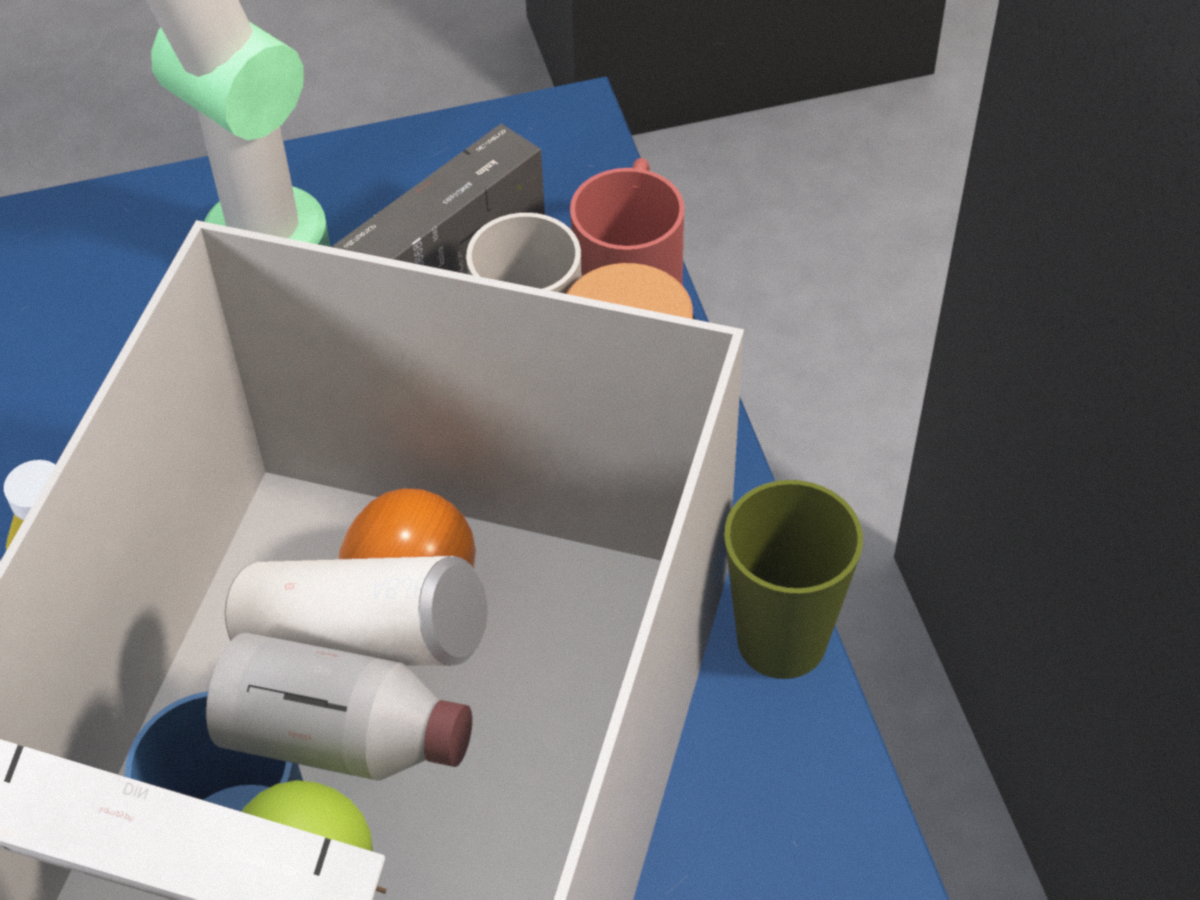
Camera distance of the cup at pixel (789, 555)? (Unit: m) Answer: About 1.1 m from the camera.
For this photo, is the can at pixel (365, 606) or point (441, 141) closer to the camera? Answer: The can at pixel (365, 606) is in front.
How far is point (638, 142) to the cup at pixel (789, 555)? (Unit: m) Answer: They're about 1.5 m apart.
